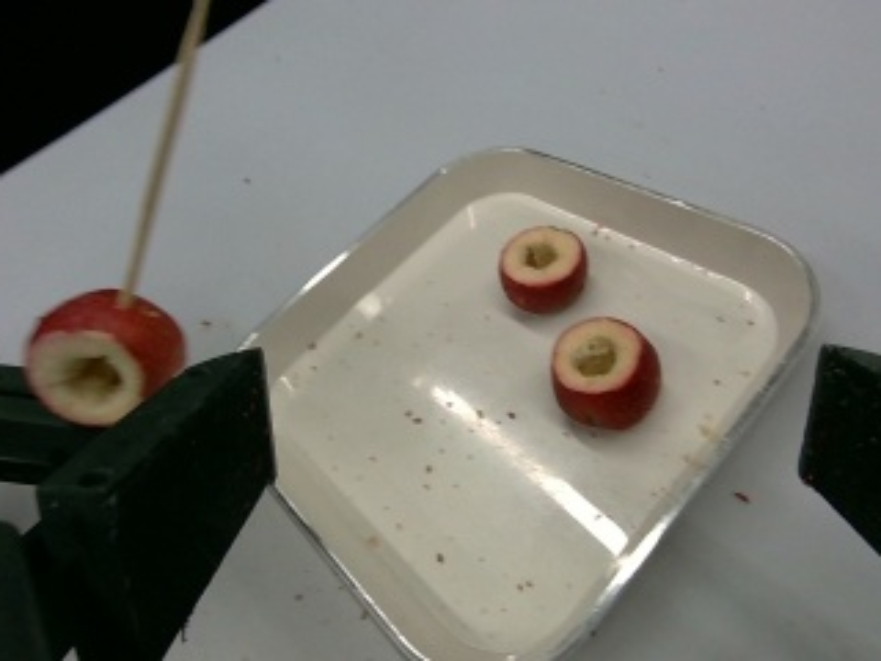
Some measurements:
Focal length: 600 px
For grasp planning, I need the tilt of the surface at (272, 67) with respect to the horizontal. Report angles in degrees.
0

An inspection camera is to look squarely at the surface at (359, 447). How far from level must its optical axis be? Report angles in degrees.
89

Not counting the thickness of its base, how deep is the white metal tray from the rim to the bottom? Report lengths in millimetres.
15

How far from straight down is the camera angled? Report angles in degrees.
43

